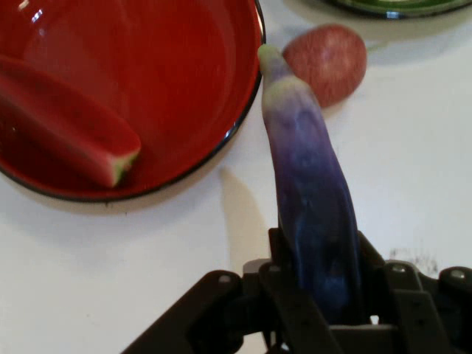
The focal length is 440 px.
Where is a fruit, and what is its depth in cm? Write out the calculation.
Location: (327, 57)
Opposite edges: (308, 31), (354, 89)
Apparent size = √((354 - 308)² + (89 - 31)²) = 74 px
True size ≈ 5.4 cm
Distance from the camera = focal length · true size / apparent size = 440 · 5.4 / 74 = 32.1 cm
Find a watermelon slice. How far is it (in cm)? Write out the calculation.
Location: (72, 127)
Opposite edges: (42, 146), (78, 92)
Apparent size = √((78 - 42)² + (146 - 92)²) = 65 px
True size ≈ 4.7 cm
Distance from the camera = focal length · true size / apparent size = 440 · 4.7 / 65 = 31.8 cm
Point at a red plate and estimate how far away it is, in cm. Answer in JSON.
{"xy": [172, 64], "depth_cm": 37.6}
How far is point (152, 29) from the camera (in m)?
0.385
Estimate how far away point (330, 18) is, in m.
0.379
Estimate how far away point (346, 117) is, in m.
0.357
